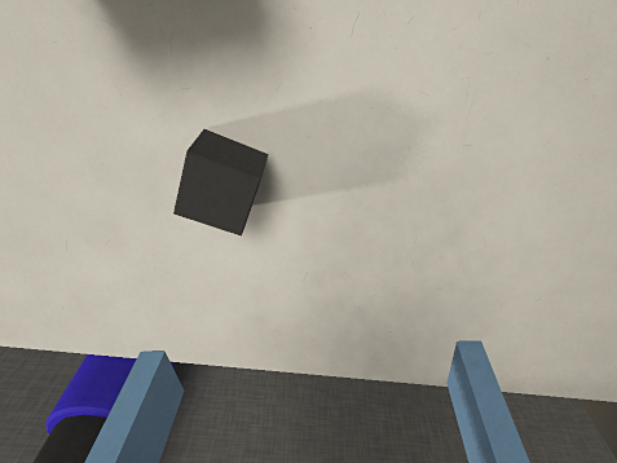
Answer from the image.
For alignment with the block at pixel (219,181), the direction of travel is left.
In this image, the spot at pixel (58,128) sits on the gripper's left.
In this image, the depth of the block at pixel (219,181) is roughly 19.9 cm.
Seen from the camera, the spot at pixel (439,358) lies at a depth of 35.4 cm.
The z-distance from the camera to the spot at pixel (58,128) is 21.6 cm.
